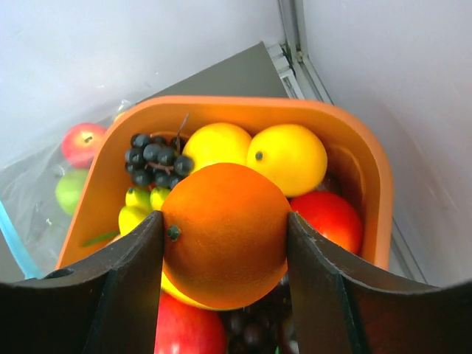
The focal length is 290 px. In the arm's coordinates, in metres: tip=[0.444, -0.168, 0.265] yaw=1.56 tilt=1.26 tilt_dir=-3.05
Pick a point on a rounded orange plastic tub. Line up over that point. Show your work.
Rounded orange plastic tub: at (358, 161)
Spot straight below the gripper: (228, 218)
Gap right in the picture: about 0.081 m
Gap up in the picture: about 0.070 m
Picture right, in the arm's axes = (cos(yaw), sin(yaw)) = (cos(1.56), sin(1.56)) = (0.011, 1.000)
Picture up, in the arm's axes = (-sin(yaw), cos(yaw)) = (-1.000, 0.011)
Move = gap right * picture right + gap up * picture up = 0.081 * (0.011, 1.000) + 0.070 * (-1.000, 0.011) = (-0.069, 0.082) m
New position = tip + move = (0.444, -0.168) + (-0.069, 0.082) = (0.375, -0.086) m
Length of the move = sqrt((-0.069)^2 + 0.082^2) = 0.107 m
Already lined up (within 0.02 m)? 0.107 >= 0.02, so no
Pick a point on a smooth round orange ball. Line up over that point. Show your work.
Smooth round orange ball: at (226, 213)
Spot straight below the gripper: (228, 218)
Gap right in the picture: about 0.008 m
Gap up in the picture: about -0.004 m
Picture right, in the arm's axes = (cos(yaw), sin(yaw)) = (cos(1.56), sin(1.56)) = (0.011, 1.000)
Picture up, in the arm's axes = (-sin(yaw), cos(yaw)) = (-1.000, 0.011)
Move = gap right * picture right + gap up * picture up = 0.008 * (0.011, 1.000) + (-0.004) * (-1.000, 0.011) = (0.004, 0.008) m
New position = tip + move = (0.444, -0.168) + (0.004, 0.008) = (0.448, -0.160) m
Length of the move = sqrt(0.004^2 + 0.008^2) = 0.009 m
Already lined up (within 0.02 m)? 0.009 < 0.02, so yes
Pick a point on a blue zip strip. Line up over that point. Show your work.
Blue zip strip: at (20, 254)
Spot straight below the gripper: (228, 218)
Gap right in the picture: about -0.300 m
Gap up in the picture: about 0.004 m
Picture right, in the arm's axes = (cos(yaw), sin(yaw)) = (cos(1.56), sin(1.56)) = (0.011, 1.000)
Picture up, in the arm's axes = (-sin(yaw), cos(yaw)) = (-1.000, 0.011)
Move = gap right * picture right + gap up * picture up = -0.300 * (0.011, 1.000) + 0.004 * (-1.000, 0.011) = (-0.007, -0.300) m
New position = tip + move = (0.444, -0.168) + (-0.007, -0.300) = (0.437, -0.468) m
Length of the move = sqrt((-0.007)^2 + (-0.300)^2) = 0.300 m
Already lined up (within 0.02 m)? 0.300 >= 0.02, so no
